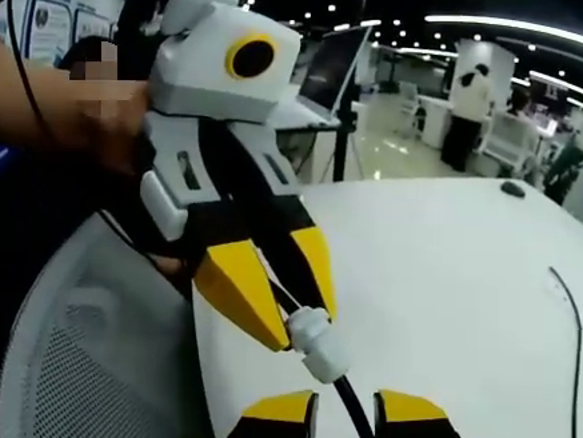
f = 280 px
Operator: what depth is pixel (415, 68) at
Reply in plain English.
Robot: From the viewpoint of this photo, pixel (415, 68) is 504.0 centimetres away.
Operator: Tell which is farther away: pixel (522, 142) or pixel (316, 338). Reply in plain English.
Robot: Looking at pixel (522, 142) and pixel (316, 338), the one further back is pixel (522, 142).
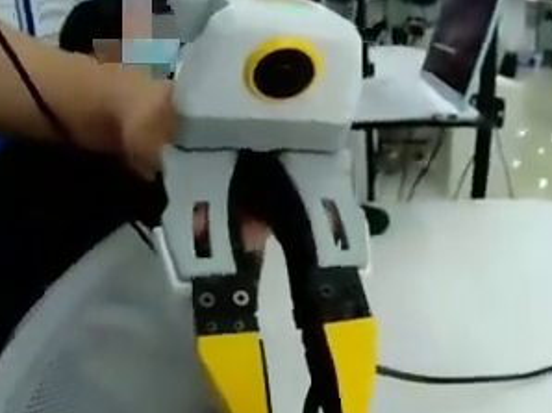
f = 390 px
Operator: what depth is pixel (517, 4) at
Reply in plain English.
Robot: From the viewpoint of this photo, pixel (517, 4) is 435.8 centimetres away.
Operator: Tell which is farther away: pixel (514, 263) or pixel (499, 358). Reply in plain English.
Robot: Looking at pixel (514, 263) and pixel (499, 358), the one further back is pixel (514, 263).
